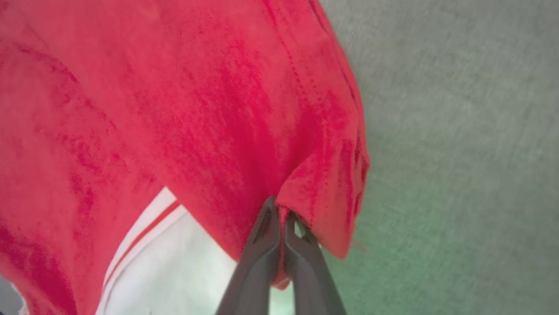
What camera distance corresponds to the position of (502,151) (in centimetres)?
10.8

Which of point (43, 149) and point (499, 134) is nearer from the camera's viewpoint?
point (499, 134)

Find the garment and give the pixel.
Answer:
(155, 103)

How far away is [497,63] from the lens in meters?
0.109

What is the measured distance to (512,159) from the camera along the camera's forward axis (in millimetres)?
107

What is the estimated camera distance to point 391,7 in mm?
115

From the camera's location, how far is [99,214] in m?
0.150

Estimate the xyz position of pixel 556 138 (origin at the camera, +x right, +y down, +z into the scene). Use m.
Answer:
(0.120, -0.008, 0.105)

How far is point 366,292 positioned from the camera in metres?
0.116

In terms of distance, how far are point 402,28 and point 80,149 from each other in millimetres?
187

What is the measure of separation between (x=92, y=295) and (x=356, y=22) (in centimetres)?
20.8

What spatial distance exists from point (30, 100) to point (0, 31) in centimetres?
4.7

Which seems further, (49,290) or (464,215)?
(49,290)

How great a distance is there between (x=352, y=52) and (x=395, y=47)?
19mm

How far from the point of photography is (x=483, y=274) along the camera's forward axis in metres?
0.109

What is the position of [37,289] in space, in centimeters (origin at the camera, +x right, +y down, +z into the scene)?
(-15.2, 8.3, 15.2)

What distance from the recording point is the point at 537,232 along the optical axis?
10.6cm
